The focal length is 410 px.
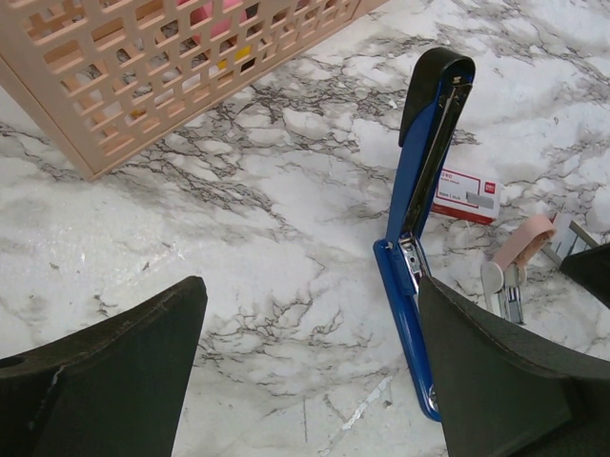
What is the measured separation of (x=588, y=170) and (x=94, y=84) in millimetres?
442

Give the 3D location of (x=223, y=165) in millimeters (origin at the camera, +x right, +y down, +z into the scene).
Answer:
(-61, -48, 316)

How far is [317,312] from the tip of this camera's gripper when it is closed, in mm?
170

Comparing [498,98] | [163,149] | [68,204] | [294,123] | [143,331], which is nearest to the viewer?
[143,331]

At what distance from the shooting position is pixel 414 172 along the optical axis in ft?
0.853

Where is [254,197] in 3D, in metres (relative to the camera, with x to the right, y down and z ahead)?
(-0.037, -0.023, 0.317)

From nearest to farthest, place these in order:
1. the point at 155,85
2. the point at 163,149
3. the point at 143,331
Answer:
the point at 143,331 → the point at 155,85 → the point at 163,149

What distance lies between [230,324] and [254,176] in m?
0.111

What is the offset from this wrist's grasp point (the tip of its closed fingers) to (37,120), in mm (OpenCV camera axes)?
(-130, -72, 56)

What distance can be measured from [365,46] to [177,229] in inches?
8.94

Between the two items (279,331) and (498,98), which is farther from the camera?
(498,98)

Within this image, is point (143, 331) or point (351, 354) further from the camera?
point (351, 354)

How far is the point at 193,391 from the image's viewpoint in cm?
28.4

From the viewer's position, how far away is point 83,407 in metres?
0.076

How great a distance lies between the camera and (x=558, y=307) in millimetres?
368

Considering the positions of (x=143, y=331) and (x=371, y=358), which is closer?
(x=143, y=331)

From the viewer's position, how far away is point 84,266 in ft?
0.923

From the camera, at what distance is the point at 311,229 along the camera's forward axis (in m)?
0.323

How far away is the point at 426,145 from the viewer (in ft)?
0.803

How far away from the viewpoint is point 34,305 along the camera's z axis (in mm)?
271

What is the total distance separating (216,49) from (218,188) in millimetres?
97

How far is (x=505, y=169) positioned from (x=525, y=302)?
4.90 inches

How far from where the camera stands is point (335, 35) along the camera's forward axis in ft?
1.177

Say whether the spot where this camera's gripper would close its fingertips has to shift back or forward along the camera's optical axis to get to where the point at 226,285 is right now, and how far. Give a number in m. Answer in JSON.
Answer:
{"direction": "forward", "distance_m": 0.152}

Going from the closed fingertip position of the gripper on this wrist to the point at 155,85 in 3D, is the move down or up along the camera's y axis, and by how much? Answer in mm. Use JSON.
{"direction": "up", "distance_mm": 104}

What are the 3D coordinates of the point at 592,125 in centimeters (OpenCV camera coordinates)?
(30.6, -11.0, 41.9)

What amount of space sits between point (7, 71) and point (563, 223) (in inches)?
16.70
